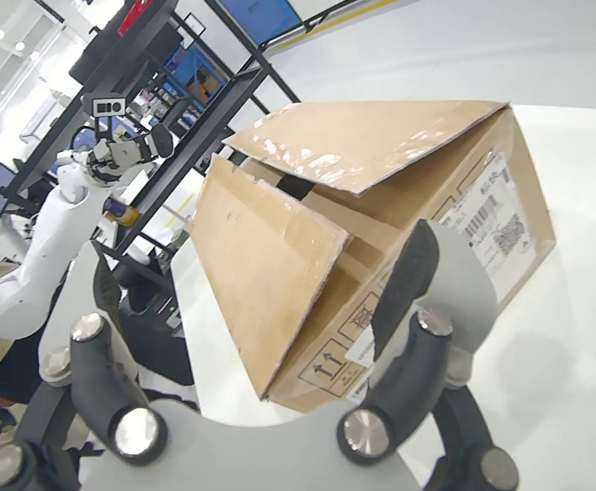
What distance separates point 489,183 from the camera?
211mm

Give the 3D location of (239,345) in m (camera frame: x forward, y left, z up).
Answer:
(0.228, 0.043, -0.073)

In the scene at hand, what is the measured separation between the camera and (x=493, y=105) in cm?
18.8

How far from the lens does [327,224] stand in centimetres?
19.5

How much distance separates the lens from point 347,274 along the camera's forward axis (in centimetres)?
20.3

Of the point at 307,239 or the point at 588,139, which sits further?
the point at 588,139

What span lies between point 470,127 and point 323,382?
18.3cm

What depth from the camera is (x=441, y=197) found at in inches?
7.71

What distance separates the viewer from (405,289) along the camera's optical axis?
0.090m

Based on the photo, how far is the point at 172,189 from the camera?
892 millimetres

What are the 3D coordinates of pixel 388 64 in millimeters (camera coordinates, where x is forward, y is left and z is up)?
(1904, -592, 1152)

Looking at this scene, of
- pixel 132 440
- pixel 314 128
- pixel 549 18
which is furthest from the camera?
pixel 549 18

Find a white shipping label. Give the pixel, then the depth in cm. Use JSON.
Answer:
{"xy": [496, 220], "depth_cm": 23.0}

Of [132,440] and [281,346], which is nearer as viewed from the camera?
[132,440]

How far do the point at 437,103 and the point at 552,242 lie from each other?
16.6 centimetres

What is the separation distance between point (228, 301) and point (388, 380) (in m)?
0.207

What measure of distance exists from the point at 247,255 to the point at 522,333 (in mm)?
234

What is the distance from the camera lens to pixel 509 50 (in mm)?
1292
